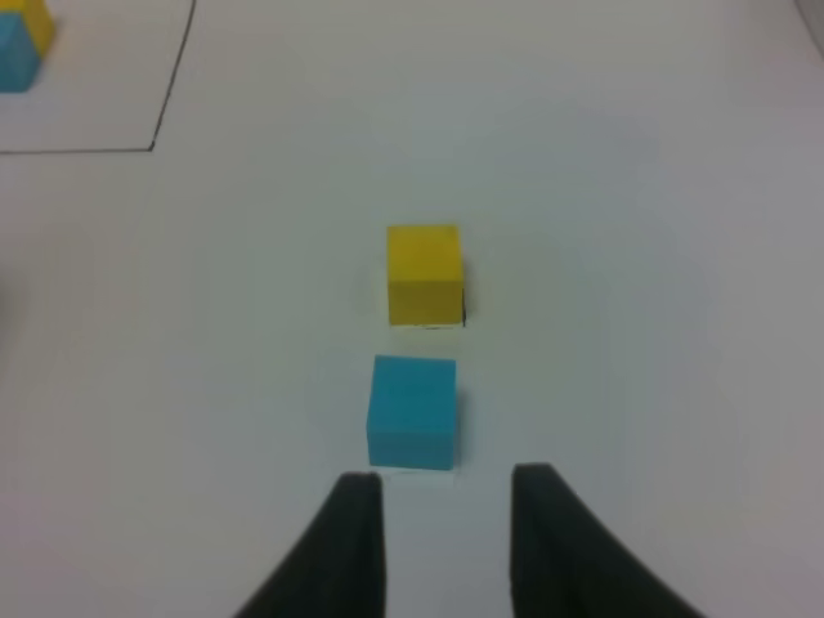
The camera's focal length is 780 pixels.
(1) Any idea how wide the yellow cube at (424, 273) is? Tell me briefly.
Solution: Something like 4.1 centimeters.
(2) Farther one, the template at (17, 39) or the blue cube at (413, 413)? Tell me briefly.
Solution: The template is further away.
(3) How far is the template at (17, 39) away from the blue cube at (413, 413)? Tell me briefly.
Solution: Close to 43.3 centimeters.
